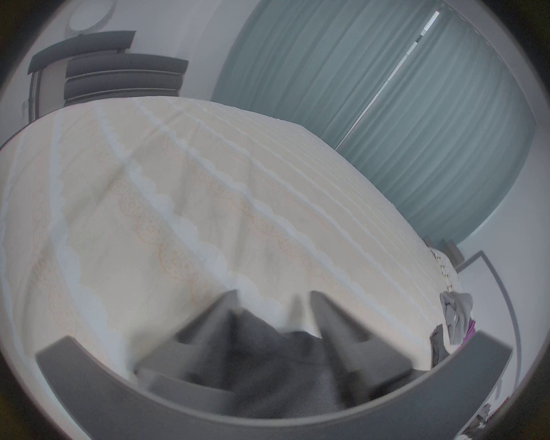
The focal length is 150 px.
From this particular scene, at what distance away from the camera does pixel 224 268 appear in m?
0.09

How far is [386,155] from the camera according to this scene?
1012mm

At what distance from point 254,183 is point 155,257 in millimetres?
129

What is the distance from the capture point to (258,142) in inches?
10.83

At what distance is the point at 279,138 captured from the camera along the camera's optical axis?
37.7 cm

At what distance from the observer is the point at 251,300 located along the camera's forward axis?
0.285 feet

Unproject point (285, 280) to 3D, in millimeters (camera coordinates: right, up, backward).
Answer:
(8, -47, -109)

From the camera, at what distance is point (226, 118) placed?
0.970 ft

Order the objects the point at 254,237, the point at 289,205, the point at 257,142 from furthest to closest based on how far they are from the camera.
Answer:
the point at 257,142 > the point at 289,205 > the point at 254,237

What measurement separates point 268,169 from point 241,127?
0.542 feet

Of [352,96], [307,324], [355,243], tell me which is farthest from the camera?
[352,96]

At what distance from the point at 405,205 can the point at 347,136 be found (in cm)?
82.2

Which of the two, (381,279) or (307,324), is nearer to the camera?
(307,324)

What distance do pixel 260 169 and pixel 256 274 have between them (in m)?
0.15

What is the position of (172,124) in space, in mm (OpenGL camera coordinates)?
(-157, 147, -175)

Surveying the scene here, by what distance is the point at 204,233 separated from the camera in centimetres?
10.1

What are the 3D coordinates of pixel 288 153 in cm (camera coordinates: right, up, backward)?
(3.1, 15.0, -31.7)

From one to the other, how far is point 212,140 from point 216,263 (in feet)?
0.62

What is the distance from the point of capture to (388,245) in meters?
0.28

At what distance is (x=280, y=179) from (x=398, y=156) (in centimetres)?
136.6

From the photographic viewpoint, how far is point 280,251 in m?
0.12

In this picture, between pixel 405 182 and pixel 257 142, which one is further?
pixel 405 182

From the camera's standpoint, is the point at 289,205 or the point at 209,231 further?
the point at 289,205
